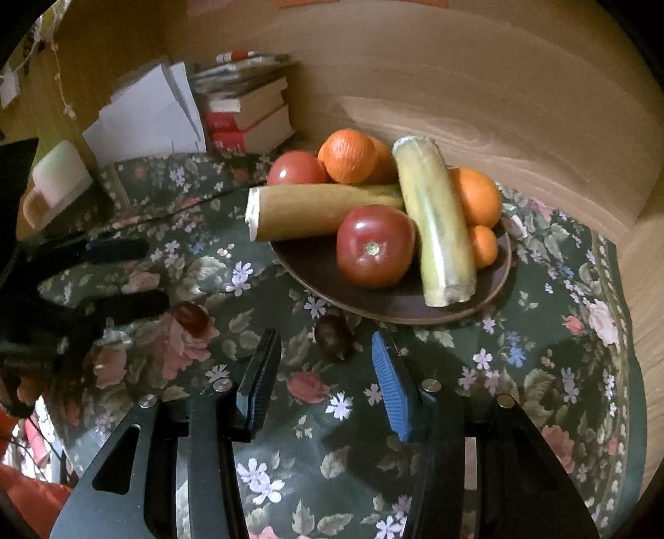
1. Depth comparison between the surface at 482,133 and the floral tablecloth at 519,373: which is farther?
the surface at 482,133
2. Find the distance between the surface at 324,400 and the camera.
about 126 millimeters
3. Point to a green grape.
no green grape in view
4. closer to camera: the surface at 181,272 or the surface at 451,400?
the surface at 451,400
5. Find which of the dark grape at 333,335 and the surface at 130,143 lies farther from the camera.
the surface at 130,143
